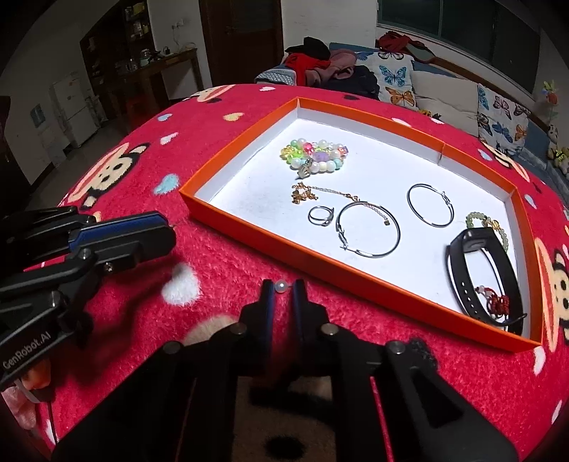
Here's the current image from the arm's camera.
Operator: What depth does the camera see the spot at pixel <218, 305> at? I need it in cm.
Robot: 12.1
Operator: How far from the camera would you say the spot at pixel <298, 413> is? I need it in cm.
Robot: 8.2
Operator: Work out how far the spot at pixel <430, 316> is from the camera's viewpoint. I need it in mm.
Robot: 94
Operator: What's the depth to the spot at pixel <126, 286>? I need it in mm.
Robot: 128
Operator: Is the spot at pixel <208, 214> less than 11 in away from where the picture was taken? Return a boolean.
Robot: true
